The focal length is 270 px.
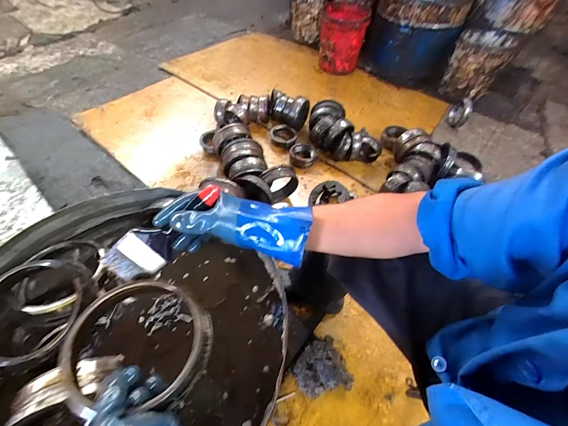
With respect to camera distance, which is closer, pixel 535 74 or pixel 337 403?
pixel 337 403

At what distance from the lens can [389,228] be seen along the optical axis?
1.250 feet

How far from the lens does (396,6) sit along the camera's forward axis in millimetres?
1781

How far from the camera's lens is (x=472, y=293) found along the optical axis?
0.417m

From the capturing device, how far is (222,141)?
1259mm

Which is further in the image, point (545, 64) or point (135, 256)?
point (545, 64)

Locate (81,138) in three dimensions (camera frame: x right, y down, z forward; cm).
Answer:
(-98.5, -36.3, 129.8)

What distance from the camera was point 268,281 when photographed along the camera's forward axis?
566 mm

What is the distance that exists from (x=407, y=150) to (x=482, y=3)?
3.762 ft

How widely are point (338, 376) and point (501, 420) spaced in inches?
23.83

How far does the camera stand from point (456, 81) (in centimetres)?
171.3

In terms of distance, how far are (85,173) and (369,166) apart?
1344mm

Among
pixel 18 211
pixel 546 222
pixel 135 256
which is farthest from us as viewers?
pixel 18 211

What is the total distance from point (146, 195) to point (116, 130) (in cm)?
106.6

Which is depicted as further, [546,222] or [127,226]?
[127,226]

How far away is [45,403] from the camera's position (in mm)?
378

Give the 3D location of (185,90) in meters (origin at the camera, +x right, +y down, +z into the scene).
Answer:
(-0.648, -0.804, 1.755)

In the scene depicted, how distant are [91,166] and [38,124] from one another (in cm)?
38.9

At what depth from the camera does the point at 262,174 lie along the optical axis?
1.045 meters

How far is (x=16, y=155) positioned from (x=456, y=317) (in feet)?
5.534

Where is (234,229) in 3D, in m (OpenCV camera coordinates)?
(-0.069, 0.023, 0.377)

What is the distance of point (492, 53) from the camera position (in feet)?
4.836

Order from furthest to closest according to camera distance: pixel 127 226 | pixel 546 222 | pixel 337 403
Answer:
pixel 337 403 > pixel 127 226 > pixel 546 222
